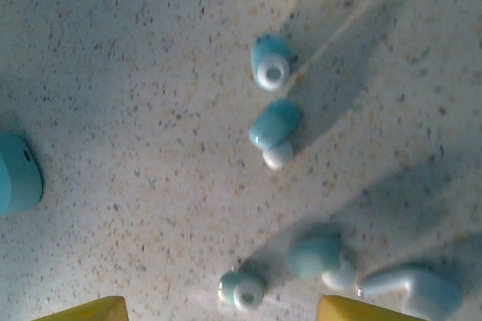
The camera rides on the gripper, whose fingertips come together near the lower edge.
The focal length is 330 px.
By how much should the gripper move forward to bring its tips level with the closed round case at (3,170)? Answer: 0.12 meters
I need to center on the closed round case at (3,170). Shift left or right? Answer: Left
